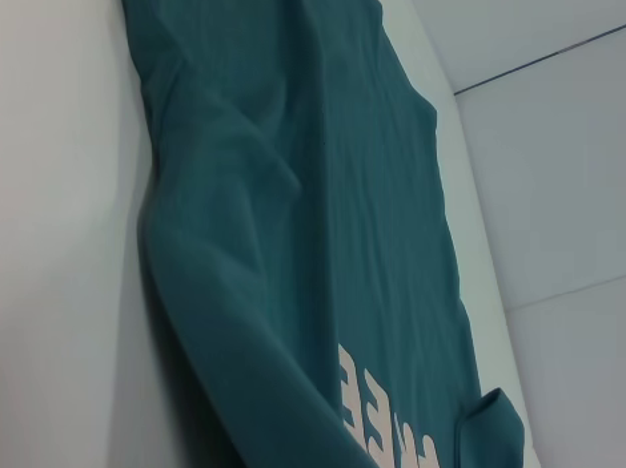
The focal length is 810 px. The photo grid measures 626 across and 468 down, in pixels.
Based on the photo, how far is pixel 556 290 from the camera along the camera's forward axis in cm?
103.9

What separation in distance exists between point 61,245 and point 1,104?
0.131 feet

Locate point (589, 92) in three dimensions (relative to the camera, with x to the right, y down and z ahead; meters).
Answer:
(0.390, -0.200, 1.163)

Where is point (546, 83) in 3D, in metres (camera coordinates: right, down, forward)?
(0.342, -0.221, 1.204)

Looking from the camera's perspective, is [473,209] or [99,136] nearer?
[99,136]

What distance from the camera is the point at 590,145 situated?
1121mm

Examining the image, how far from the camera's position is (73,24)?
263 millimetres

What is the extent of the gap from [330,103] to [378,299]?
0.13 m

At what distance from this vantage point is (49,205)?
0.22 metres

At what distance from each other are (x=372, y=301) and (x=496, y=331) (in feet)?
1.61

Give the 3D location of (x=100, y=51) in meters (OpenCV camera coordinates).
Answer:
(-0.071, -0.061, 0.274)

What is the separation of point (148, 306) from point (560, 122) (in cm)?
101.1

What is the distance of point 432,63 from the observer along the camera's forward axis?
113.3cm

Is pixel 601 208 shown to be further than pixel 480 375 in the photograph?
Yes

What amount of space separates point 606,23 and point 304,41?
0.83m

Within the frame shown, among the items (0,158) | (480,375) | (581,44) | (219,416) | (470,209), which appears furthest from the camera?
(581,44)

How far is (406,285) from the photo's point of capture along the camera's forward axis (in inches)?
22.65

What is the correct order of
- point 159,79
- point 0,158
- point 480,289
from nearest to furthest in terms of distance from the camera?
point 0,158
point 159,79
point 480,289

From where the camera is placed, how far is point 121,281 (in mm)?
241

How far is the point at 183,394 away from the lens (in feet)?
0.83

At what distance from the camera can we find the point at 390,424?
1.437 ft

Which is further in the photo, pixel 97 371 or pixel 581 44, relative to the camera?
pixel 581 44

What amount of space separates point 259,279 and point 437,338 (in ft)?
1.12
